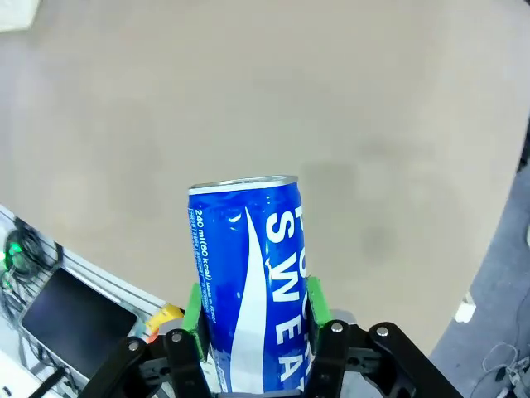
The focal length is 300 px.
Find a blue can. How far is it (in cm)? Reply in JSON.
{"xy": [245, 221], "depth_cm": 11.2}
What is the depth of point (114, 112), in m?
0.353
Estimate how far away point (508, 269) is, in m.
1.151
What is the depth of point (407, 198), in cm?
32.0
